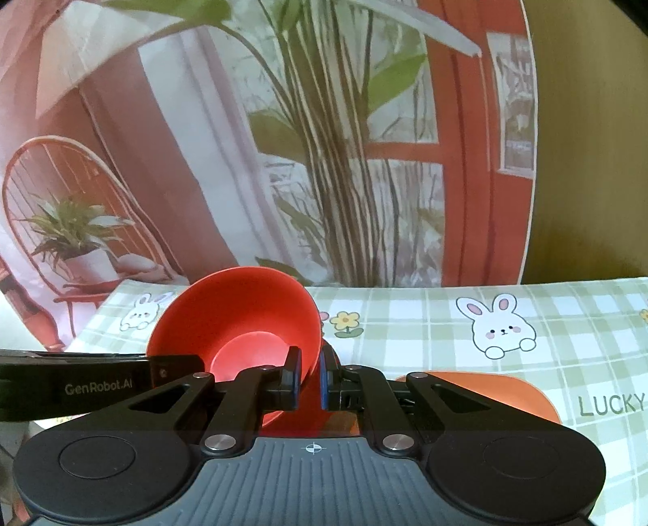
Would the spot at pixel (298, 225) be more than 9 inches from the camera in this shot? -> yes
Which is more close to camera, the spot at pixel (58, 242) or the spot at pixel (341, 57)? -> the spot at pixel (341, 57)
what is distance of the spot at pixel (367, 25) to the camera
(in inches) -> approx. 7.4 inches
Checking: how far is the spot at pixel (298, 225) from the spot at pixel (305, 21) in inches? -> approx. 9.1 inches
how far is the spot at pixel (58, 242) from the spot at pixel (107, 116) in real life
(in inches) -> approx. 12.6 inches
